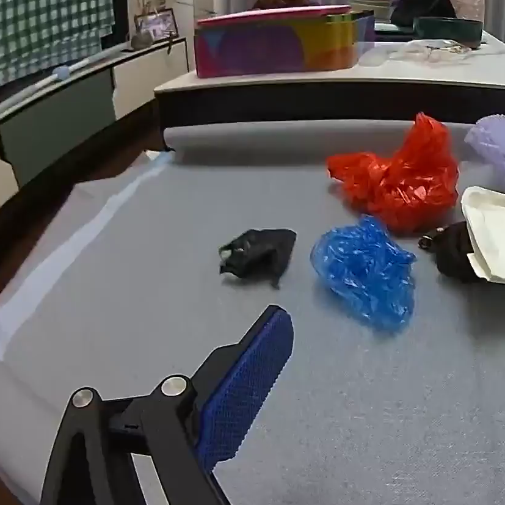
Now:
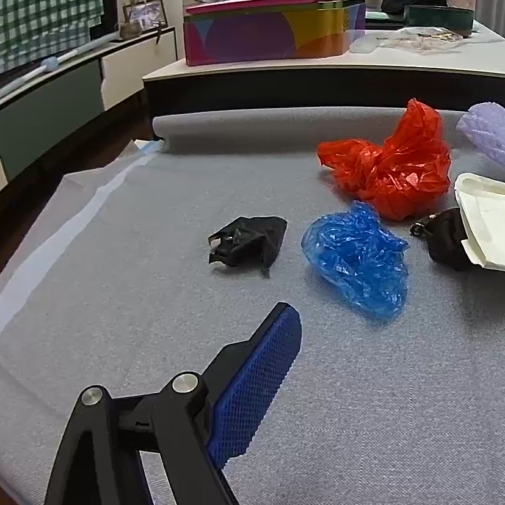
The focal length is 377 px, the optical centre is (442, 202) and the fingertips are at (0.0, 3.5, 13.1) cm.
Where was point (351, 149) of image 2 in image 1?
[360, 162]
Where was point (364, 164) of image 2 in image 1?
[373, 177]
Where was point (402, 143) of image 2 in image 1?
[410, 156]
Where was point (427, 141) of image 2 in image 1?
[434, 154]
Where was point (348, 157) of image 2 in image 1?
[357, 170]
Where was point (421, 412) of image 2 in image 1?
[425, 422]
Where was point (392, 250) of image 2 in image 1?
[399, 262]
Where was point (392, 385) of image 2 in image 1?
[398, 395]
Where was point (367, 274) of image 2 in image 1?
[375, 286]
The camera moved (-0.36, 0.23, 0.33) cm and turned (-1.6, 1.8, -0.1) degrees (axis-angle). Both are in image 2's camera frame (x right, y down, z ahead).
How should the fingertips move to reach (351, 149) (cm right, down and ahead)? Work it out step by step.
Match in image 1: (360, 162)
Lens distortion: small
With the camera's turn undone = (360, 162) rotated by (1.6, -1.8, 0.1) degrees = (347, 151)
Disparity in x = 347 - 351 = -4 px, too small to triangulate
Estimated depth ≈ 33.8 cm
Right of the camera ≈ -8.4 cm
Down from the camera ≈ -4.9 cm
Offset = (right, down, depth) - fingertips = (-8.4, -4.9, 33.8) - (0.0, 3.5, 13.1) = (-8.4, -8.4, 20.7) cm
Would closing now pinch that exact spot? no
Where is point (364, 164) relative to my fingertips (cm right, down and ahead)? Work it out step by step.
Match in image 1: (373, 177)
Lens distortion: small
With the camera's turn undone = (373, 177) rotated by (1.6, -1.8, 0.1) degrees = (361, 166)
Disparity in x = 361 - 364 = -3 px, too small to triangulate
Estimated depth ≈ 31.5 cm
Right of the camera = (x - centre x) * depth / focal length = (364 - 442) * 31.5 / 377 = -6.5 cm
Down from the camera = (y - centre y) * depth / focal length = (164 - 202) * 31.5 / 377 = -3.2 cm
Offset = (right, down, depth) - fingertips = (-6.5, -3.2, 31.5) - (0.0, 3.5, 13.1) = (-6.5, -6.7, 18.4) cm
Would closing now pinch that exact spot? no
